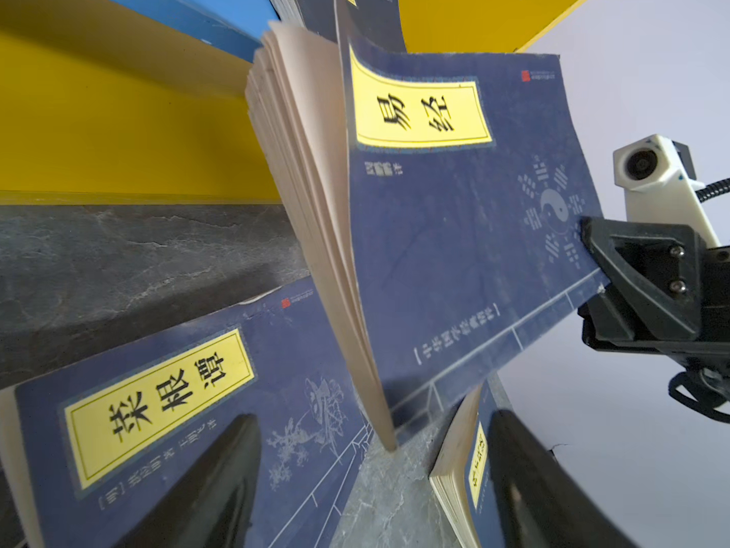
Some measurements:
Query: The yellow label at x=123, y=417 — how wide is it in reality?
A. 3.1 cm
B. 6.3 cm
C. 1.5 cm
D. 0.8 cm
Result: A
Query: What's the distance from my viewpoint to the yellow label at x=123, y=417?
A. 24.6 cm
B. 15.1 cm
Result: B
